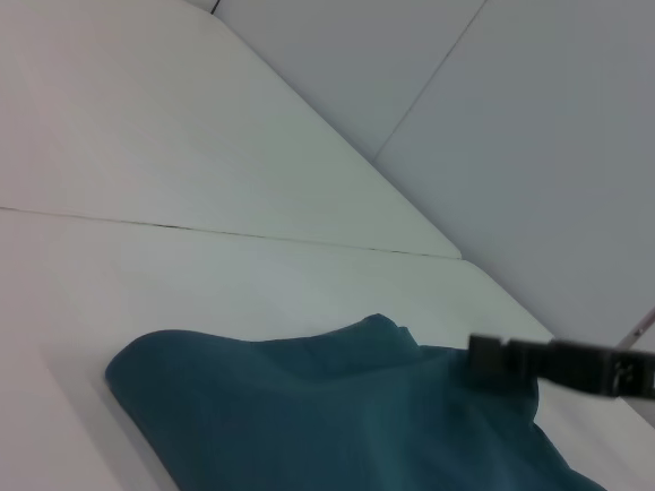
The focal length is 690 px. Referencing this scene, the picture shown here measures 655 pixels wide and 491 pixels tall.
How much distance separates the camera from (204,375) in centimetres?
28.1

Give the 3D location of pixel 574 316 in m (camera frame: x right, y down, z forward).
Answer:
(0.274, 0.079, 0.771)

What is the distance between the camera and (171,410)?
0.278 metres

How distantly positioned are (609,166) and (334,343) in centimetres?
49.4

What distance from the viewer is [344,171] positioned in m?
0.806

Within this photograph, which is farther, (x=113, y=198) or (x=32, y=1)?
(x=32, y=1)

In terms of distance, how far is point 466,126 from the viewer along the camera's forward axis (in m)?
0.854

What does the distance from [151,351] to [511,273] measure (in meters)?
0.606

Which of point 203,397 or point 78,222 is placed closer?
point 203,397

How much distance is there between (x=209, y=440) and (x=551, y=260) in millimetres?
604

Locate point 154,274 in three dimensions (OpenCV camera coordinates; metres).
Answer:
(-0.095, 0.016, 0.382)

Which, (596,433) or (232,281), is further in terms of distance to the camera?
(596,433)

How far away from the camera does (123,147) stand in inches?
19.44

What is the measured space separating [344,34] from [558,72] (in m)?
0.308

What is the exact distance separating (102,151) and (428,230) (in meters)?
0.444

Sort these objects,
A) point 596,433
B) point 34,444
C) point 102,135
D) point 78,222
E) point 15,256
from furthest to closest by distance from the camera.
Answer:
point 596,433 → point 102,135 → point 78,222 → point 15,256 → point 34,444

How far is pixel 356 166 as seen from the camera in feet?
2.822

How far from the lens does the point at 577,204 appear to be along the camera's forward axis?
2.539 ft

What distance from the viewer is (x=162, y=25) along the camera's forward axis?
84.4 cm

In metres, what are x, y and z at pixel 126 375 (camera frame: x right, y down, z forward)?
(-0.082, 0.053, 0.281)

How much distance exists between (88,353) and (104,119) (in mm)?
264

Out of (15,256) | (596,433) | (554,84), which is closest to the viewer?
(15,256)

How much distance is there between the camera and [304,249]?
21.28 inches
